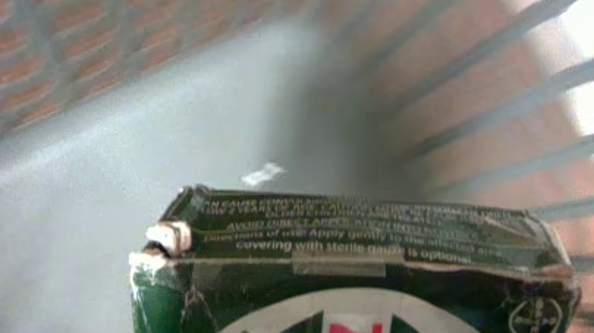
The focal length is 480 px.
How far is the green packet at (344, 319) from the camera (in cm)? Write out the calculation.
Real size: about 6.0 cm
Edges: (134, 319), (569, 319)
Apparent size = 569 - 134 = 435 px
Depth = focal length * real size / apparent size = 480 * 6.0 / 435 = 6.6 cm
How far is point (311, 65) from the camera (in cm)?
34.7
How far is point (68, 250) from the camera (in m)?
0.271
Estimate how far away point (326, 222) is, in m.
0.070
